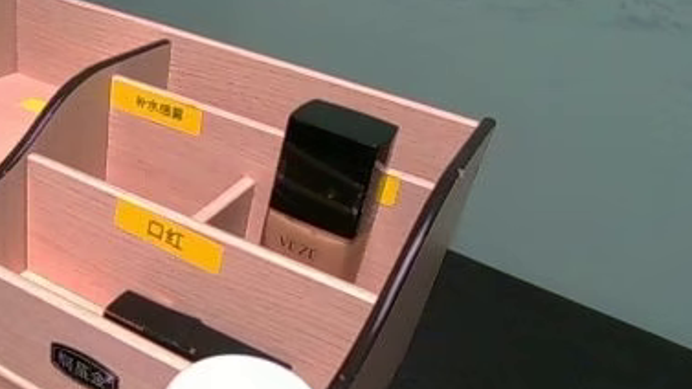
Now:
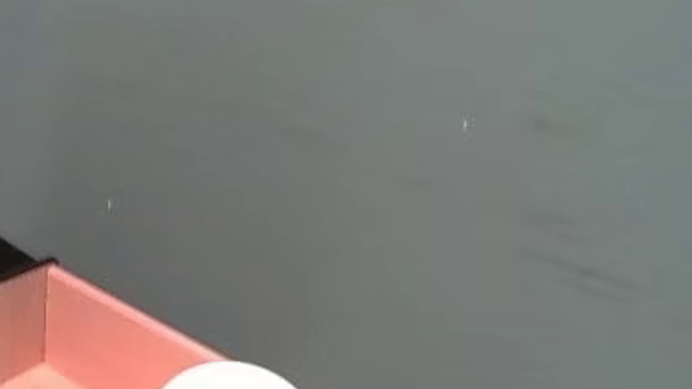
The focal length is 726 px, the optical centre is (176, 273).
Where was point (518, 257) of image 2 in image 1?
out of view
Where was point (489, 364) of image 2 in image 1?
[363, 71]
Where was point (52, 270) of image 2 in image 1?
out of view
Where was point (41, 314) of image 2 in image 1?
[12, 25]
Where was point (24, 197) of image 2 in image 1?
out of view
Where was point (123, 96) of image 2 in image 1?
out of view
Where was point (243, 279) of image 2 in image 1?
hidden
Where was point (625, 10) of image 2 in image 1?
out of view
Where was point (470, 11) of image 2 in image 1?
out of view
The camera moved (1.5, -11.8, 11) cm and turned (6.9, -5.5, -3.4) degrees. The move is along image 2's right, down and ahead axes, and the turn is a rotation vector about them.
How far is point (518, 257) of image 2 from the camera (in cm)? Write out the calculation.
Match in image 1: out of view, so can't triangulate
Depth by eye ≈ 35.5 cm
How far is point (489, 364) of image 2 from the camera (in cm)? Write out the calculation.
Match in image 1: (363, 71)
Lens distortion: small
Without the rotation = (363, 71) rotated by (-6.9, 5.5, 3.4) degrees = (443, 171)
Parallax in y = 171 - 364 = -193 px
Pixels from centre = 171 - 273 = -102 px
Depth = (focal length · move down - pixels from centre · move ahead) / parallax = (726 · (-11.8) - (-102) · 11) / (-193) = (-8566.8 - (-1122)) / (-193) = -7444.8 / (-193) = 38.6 cm
